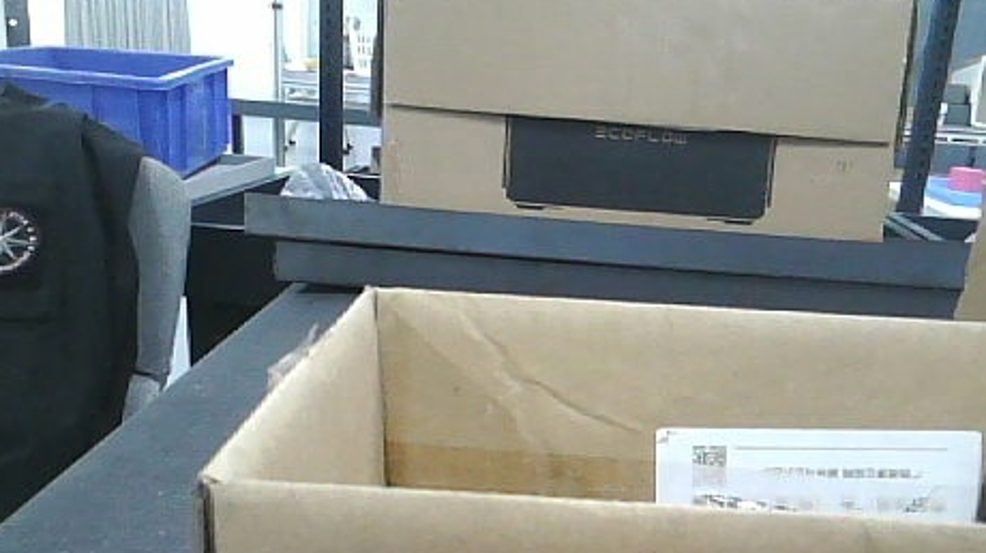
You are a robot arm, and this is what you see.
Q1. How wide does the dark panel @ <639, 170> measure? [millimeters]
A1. The dark panel @ <639, 170>: about 74 millimeters.

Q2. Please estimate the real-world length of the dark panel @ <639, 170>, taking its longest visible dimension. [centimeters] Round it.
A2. Somewhere around 25 centimeters.

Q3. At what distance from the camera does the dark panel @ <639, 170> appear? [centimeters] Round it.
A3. Maybe 97 centimeters.

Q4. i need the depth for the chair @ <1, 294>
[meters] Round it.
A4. The chair @ <1, 294> sits about 1.05 meters away.

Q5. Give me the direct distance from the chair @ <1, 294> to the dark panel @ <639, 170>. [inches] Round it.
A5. Estimated: 25 inches.

